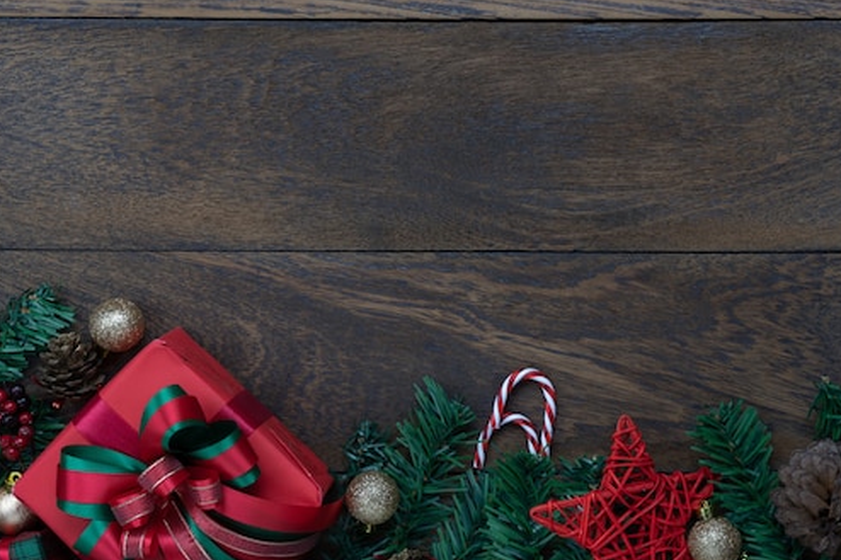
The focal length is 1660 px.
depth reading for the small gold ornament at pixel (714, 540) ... 93.9 centimeters
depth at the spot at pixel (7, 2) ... 99.9 centimeters
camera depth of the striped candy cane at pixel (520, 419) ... 97.0 centimeters
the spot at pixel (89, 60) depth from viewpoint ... 99.5 centimeters
